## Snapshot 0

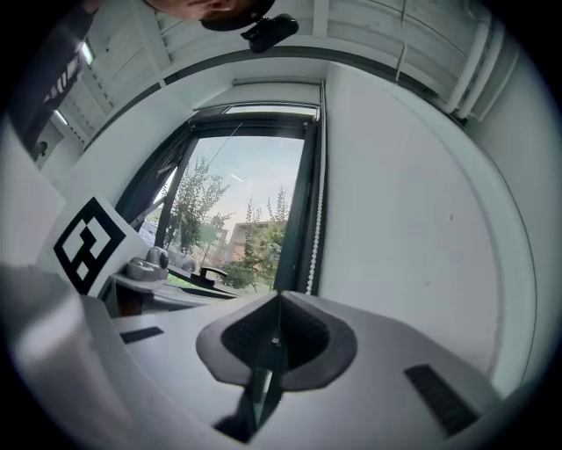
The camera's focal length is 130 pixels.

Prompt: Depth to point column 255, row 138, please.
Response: The camera is 59.5 centimetres from point column 255, row 138.

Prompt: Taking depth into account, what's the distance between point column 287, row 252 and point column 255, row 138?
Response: ~61.5 centimetres

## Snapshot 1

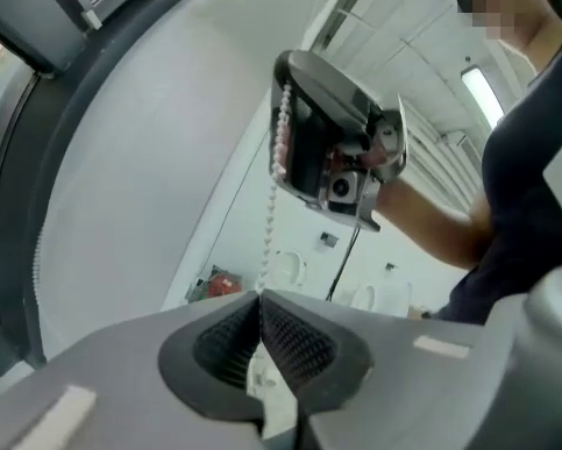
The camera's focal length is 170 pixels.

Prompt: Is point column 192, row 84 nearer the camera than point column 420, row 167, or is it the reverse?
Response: I'd say point column 192, row 84.

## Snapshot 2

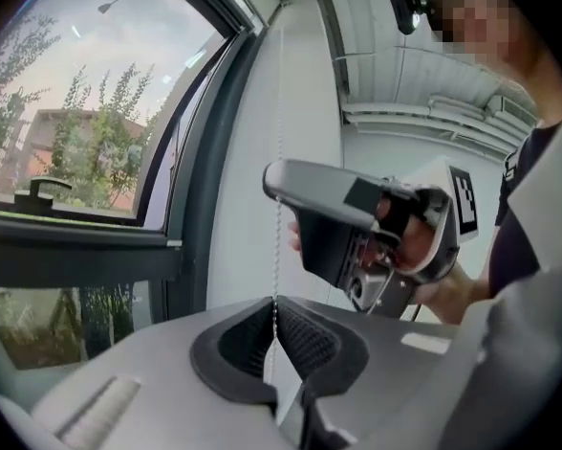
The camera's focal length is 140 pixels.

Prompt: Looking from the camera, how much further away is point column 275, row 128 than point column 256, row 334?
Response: 17.2 centimetres more distance.

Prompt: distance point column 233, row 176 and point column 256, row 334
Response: My estimate is 27.7 centimetres.

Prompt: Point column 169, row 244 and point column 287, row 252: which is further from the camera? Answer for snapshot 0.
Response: point column 169, row 244

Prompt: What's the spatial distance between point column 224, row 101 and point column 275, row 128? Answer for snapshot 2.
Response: Roughly 16.9 centimetres.

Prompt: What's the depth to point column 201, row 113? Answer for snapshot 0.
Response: About 54.0 centimetres from the camera.

